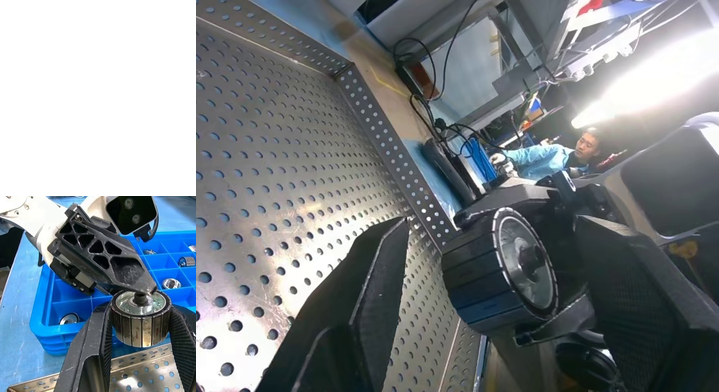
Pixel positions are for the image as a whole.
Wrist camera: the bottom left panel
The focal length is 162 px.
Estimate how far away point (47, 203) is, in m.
0.155
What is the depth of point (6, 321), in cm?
22.5
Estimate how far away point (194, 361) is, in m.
0.061
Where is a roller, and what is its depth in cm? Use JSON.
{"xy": [140, 319], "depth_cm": 8.0}
